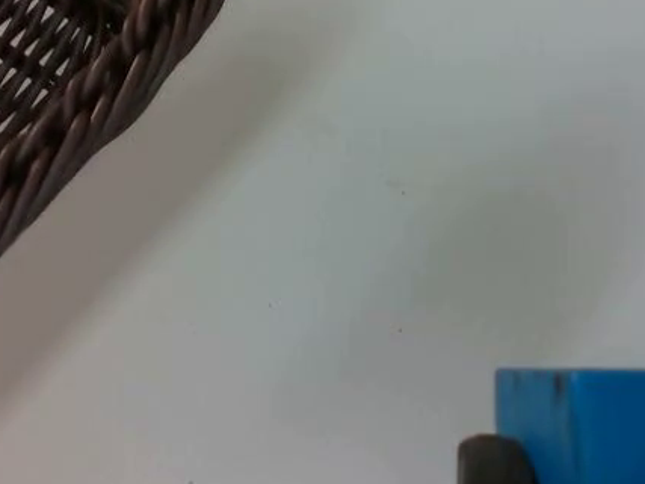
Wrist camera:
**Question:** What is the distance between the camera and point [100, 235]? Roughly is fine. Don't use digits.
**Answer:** Forty-two centimetres

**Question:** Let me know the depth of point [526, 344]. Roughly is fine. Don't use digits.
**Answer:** Forty centimetres

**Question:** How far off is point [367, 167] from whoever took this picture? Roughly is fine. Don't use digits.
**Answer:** Forty-three centimetres

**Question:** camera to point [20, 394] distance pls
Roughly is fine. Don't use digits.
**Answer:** Forty centimetres

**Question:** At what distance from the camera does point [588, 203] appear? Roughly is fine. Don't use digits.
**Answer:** Forty-three centimetres

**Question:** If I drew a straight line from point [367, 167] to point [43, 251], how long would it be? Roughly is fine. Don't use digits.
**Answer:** Fifteen centimetres

